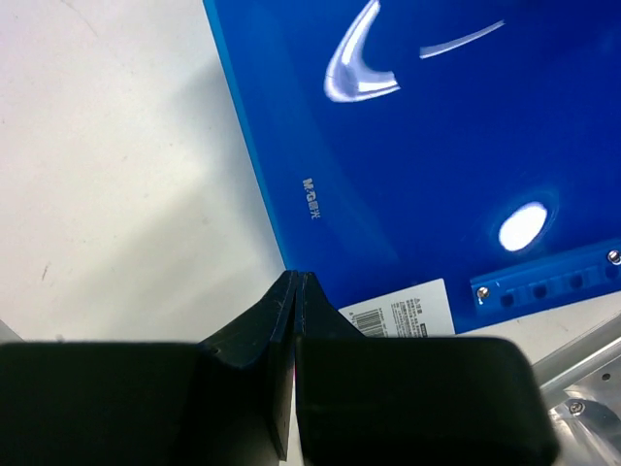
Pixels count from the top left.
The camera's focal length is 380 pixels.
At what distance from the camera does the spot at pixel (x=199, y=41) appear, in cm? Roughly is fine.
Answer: About 21 cm.
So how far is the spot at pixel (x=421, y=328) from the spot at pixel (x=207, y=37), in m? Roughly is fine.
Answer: About 0.22 m.
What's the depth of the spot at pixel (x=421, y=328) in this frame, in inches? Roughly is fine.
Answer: About 10 in.
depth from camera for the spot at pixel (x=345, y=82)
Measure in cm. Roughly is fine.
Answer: About 21 cm.
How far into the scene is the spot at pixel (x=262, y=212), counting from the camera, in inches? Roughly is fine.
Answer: About 9 in.
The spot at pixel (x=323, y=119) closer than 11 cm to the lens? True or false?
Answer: False.
